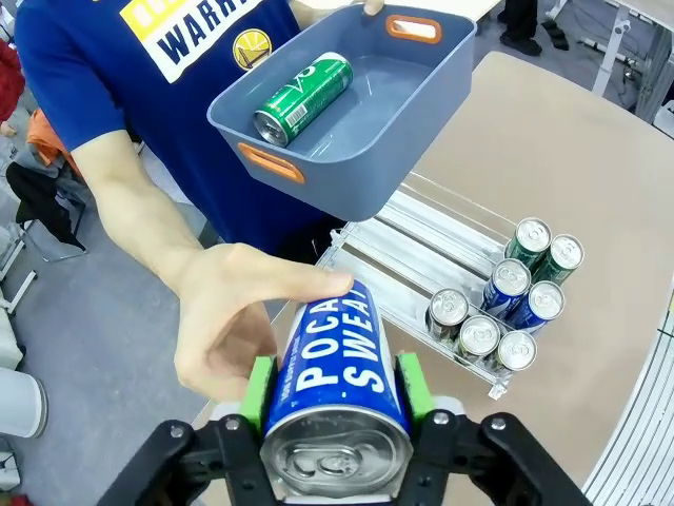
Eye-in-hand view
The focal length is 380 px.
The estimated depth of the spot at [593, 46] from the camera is 198.3 cm.
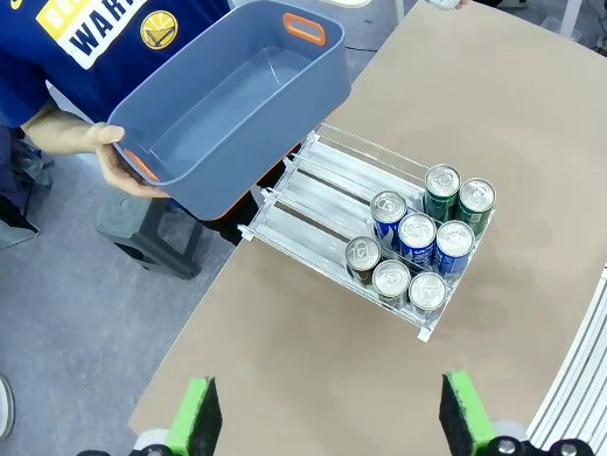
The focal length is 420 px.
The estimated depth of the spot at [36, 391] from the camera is 176.2 cm.
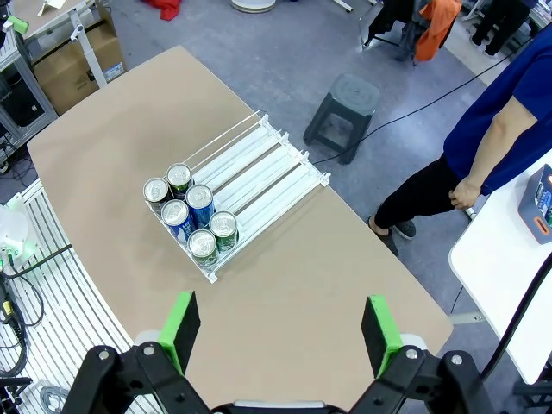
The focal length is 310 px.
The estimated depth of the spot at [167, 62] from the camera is 86.1 cm.
